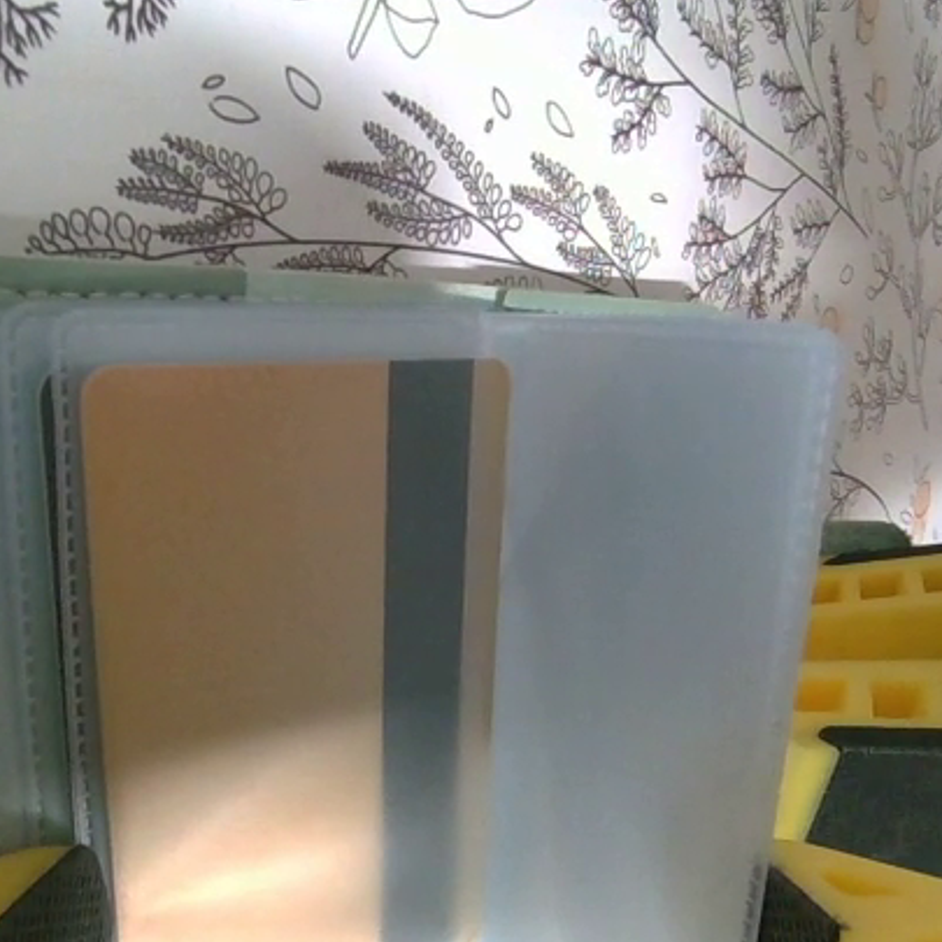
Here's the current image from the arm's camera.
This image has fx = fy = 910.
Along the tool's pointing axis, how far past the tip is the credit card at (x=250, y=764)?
1.3 cm
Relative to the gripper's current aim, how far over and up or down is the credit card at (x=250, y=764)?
left by 1.8 cm, up by 0.5 cm
